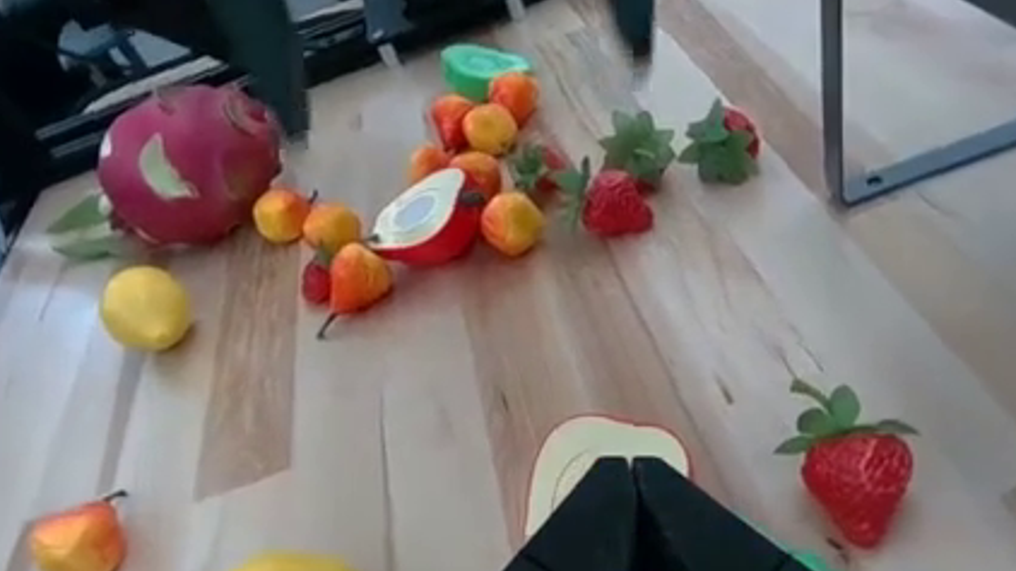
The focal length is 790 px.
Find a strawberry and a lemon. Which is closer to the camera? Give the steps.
Strawberry: pixel (858, 461), depth: about 23.3 cm
Lemon: pixel (148, 307), depth: about 40.1 cm
Depths: 23.3 < 40.1
Closer to the camera: strawberry
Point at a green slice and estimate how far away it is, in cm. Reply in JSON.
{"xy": [473, 63], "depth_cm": 51.2}
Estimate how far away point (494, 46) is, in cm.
59.0
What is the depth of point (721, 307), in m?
0.333
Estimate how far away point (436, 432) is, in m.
0.327
